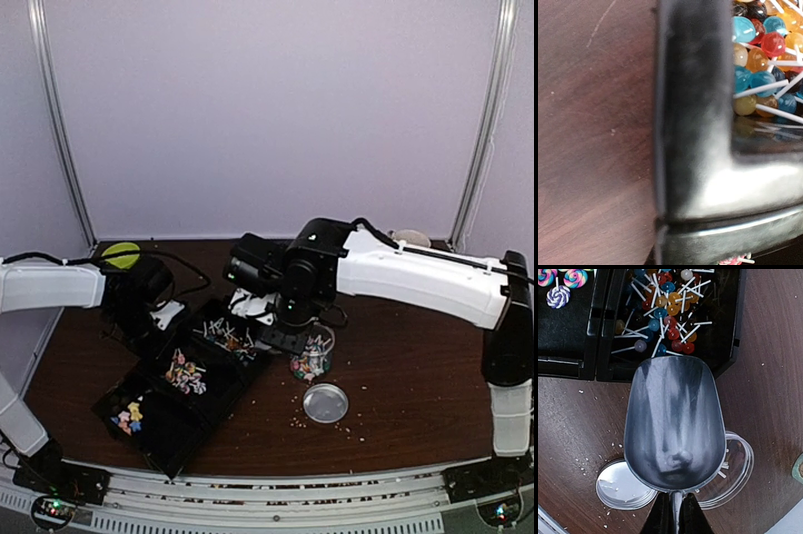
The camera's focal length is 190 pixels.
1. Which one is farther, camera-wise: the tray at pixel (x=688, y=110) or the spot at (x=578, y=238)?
the spot at (x=578, y=238)
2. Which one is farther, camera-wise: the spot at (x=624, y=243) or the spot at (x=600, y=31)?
the spot at (x=624, y=243)
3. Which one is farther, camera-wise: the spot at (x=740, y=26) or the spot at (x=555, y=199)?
the spot at (x=555, y=199)
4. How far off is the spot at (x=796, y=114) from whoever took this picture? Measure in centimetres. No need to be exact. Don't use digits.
ten centimetres
